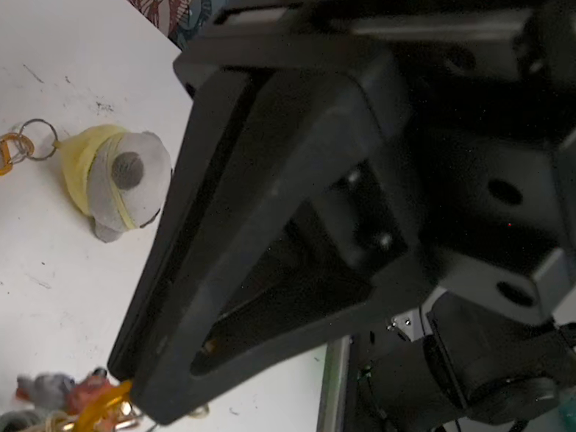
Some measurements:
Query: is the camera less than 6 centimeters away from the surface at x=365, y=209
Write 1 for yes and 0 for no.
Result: 0
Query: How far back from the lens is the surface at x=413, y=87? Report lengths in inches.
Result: About 4.4 inches.
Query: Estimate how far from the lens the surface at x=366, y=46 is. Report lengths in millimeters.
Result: Depth: 104 millimeters.
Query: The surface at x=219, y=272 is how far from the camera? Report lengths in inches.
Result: About 3.9 inches.
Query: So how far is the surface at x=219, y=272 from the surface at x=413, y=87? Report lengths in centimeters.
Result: Best guess: 4.9 centimeters.
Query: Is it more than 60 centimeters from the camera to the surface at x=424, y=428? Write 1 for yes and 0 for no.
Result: 0
